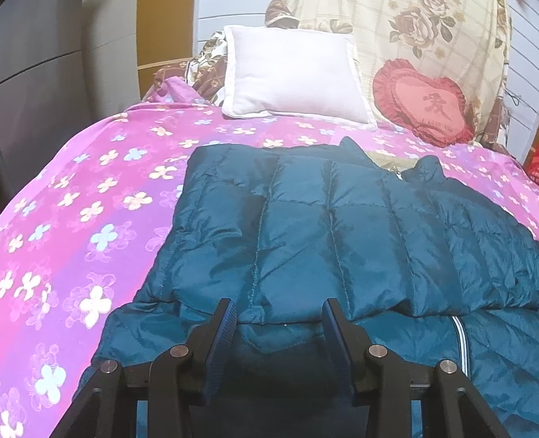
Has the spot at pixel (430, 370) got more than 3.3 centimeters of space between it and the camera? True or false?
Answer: true
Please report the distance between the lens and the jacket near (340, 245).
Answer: About 18.3 centimeters from the camera.
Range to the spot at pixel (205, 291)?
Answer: 14.6 centimeters from the camera.
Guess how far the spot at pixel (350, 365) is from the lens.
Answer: I'd estimate 6.7 centimeters.
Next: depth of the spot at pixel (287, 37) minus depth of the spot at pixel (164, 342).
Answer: The spot at pixel (287, 37) is farther by 46.4 centimeters.
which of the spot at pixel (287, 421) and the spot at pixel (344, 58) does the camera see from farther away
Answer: Looks like the spot at pixel (344, 58).
